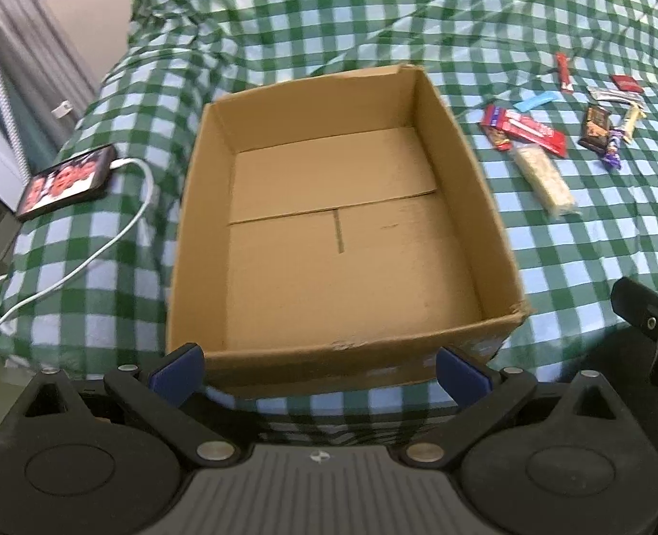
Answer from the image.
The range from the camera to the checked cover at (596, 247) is 349 mm.
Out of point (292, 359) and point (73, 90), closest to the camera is point (292, 359).
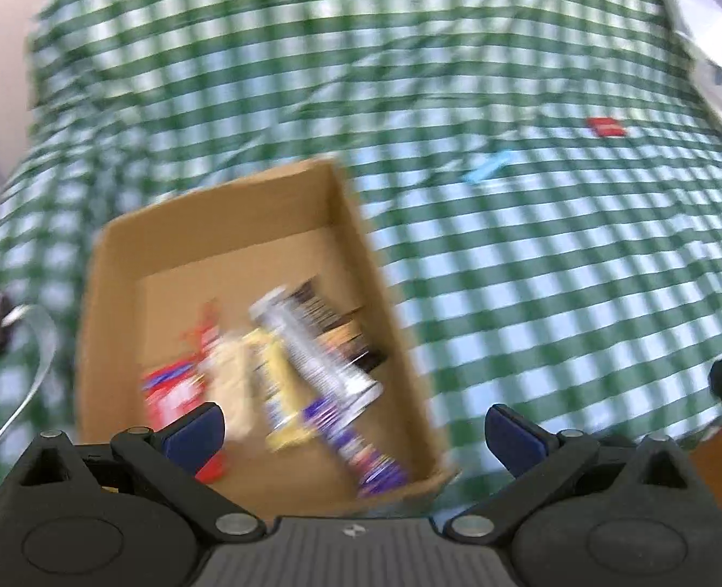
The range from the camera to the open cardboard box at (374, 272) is 335 mm.
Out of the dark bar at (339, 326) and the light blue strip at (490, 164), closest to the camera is the dark bar.
